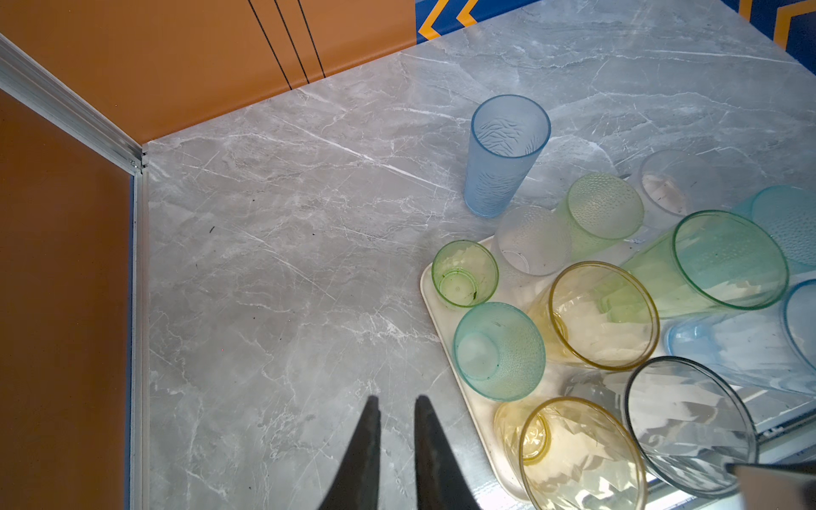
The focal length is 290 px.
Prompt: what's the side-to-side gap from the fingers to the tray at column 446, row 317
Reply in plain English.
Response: About 6.8 centimetres right.

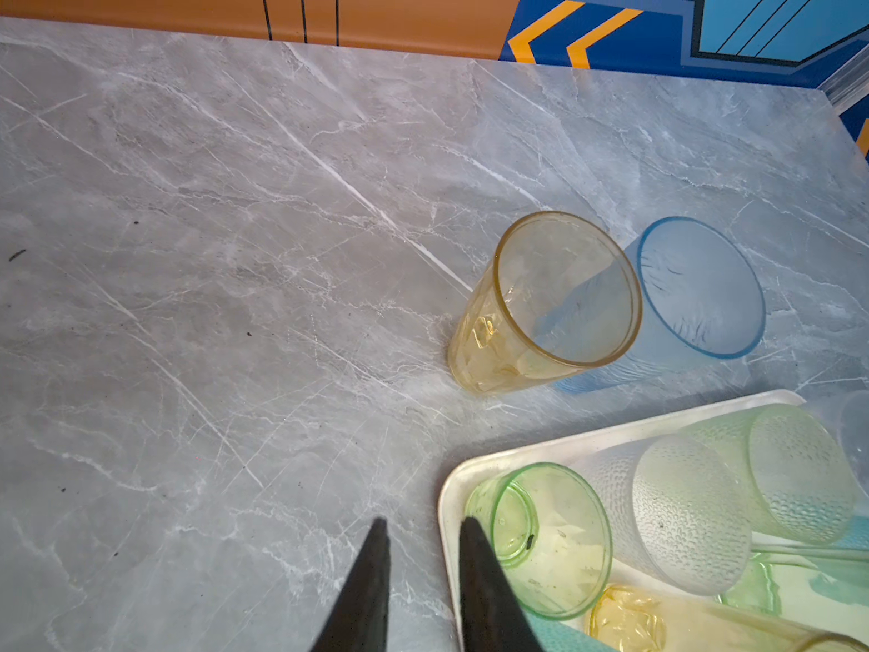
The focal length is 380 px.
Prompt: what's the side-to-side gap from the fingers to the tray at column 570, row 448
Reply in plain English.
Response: About 12.1 centimetres right.

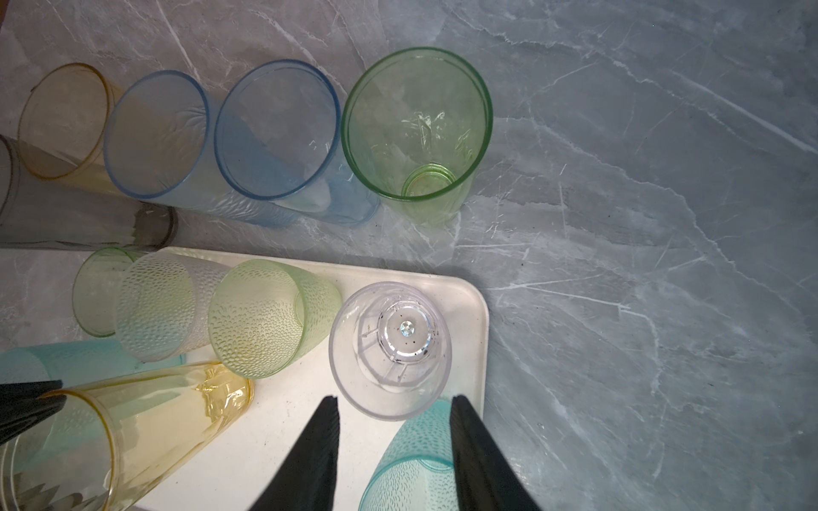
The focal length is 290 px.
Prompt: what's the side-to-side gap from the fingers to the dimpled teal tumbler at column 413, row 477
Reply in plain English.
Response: About 0.9 centimetres right.

